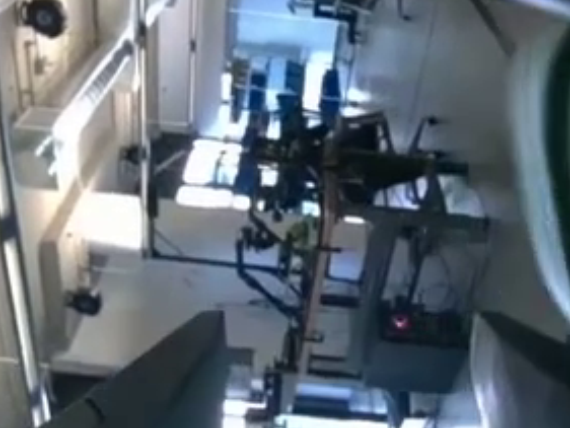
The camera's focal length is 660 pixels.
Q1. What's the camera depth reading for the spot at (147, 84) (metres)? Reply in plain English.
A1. From where the picture was taken, the spot at (147, 84) is about 4.50 meters away.

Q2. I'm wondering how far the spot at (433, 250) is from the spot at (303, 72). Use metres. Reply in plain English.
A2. The estimated distance from the spot at (433, 250) to the spot at (303, 72) is 1.51 meters.

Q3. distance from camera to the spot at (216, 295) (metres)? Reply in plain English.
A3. The estimated depth of the spot at (216, 295) from the camera is 4.31 meters.

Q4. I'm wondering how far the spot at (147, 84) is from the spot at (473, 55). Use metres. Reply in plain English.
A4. The actual distance between the spot at (473, 55) and the spot at (147, 84) is close to 2.21 meters.

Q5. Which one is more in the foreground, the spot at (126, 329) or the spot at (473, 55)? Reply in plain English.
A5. In the depth comparison of the spot at (126, 329) and the spot at (473, 55), the closer one is the spot at (473, 55).

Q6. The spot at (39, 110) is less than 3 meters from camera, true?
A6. no

